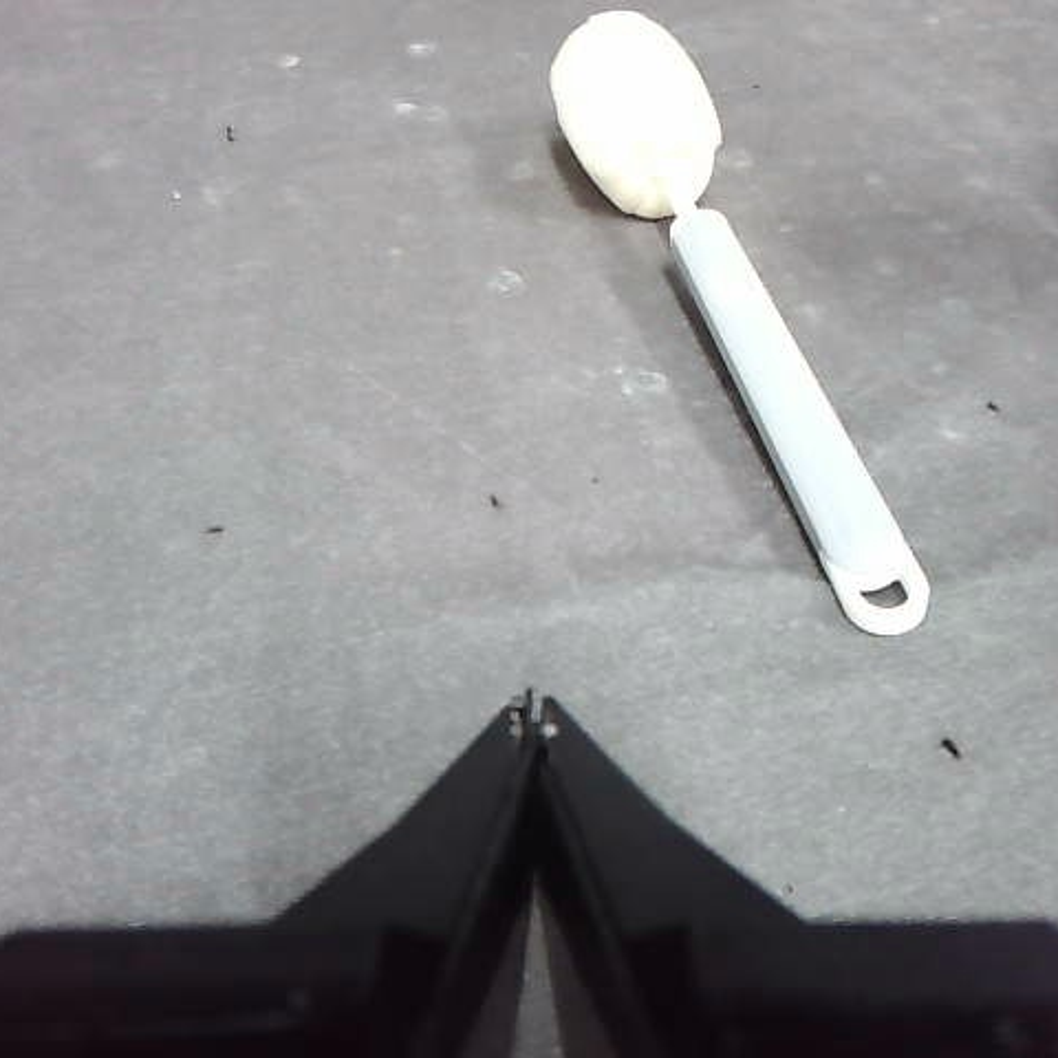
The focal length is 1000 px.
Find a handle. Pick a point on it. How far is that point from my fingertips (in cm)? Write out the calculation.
Where the fingertips would meet: at (532, 732), depth ~ 13.3 cm
Handle: at (865, 556), depth ~ 23.6 cm
Forward = object depth - fingertip depth = 23.6 - 13.3 = 10.3 cm
Right of the fingertips ~ 7.8 cm
Down from the fingertips ~ -2.1 cm
Total distance = sqrt(forward**2 + right**2 + down**2) = sqrt(10.3**2 + 7.8**2 + (-2.1)**2) = 13.1 cm
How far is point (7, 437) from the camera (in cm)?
29.0
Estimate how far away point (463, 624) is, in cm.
23.6
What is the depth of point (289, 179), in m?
0.404
